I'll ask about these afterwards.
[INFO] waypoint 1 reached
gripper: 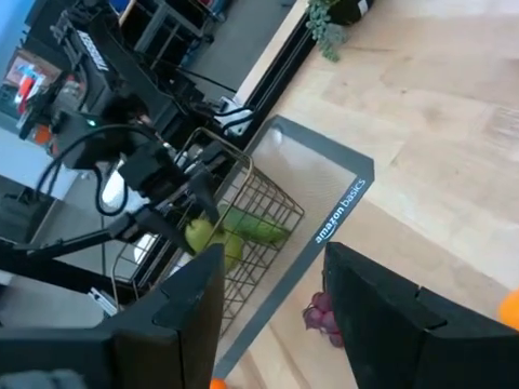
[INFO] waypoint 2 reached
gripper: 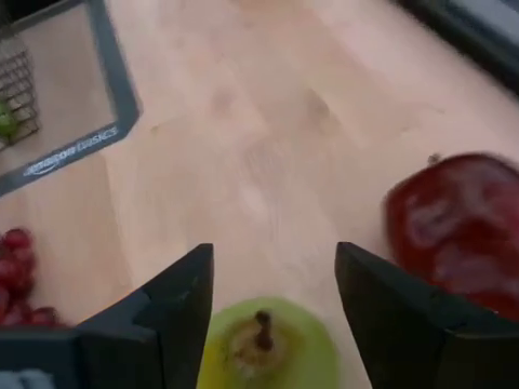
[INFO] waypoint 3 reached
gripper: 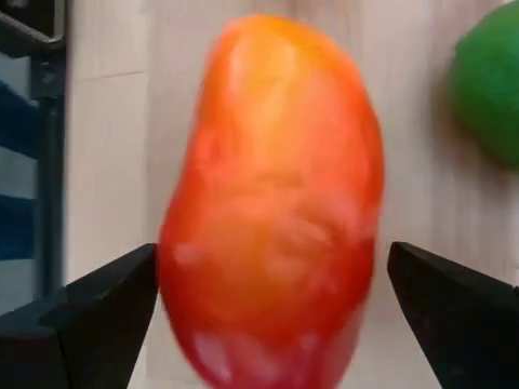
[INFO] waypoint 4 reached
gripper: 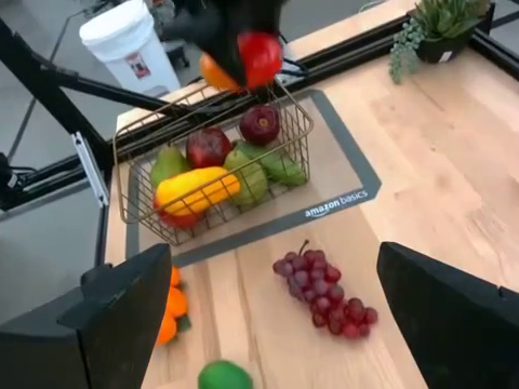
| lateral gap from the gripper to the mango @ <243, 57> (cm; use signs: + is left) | +0.8 |
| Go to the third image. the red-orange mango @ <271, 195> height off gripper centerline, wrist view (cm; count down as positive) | -2.6 |
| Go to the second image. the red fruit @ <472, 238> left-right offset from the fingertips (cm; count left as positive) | -8.4 |
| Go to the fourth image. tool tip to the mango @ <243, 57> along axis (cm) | 31.3 |
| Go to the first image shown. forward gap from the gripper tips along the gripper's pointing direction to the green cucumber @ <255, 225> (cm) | 33.3 |
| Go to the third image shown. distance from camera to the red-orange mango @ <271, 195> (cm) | 8.4 |
